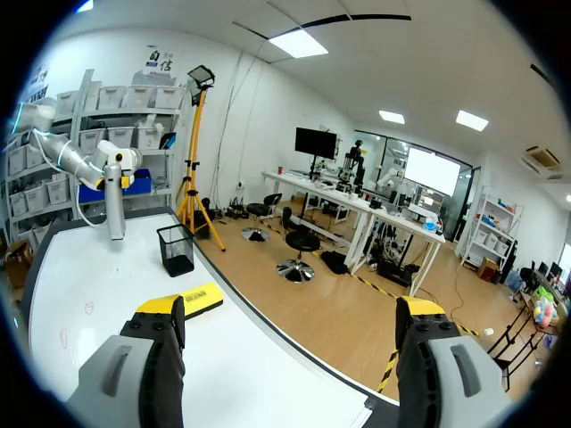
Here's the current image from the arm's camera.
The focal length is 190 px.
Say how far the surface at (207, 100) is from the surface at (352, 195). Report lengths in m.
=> about 2.271 m
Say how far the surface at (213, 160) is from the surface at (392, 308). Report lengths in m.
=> about 2.886 m
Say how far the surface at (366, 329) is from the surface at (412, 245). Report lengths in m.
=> about 2.723 m
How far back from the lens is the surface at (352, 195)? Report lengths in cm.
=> about 197.4 cm
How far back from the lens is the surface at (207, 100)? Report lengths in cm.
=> about 202.0 cm
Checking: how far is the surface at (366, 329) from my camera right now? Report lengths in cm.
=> about 120.3 cm
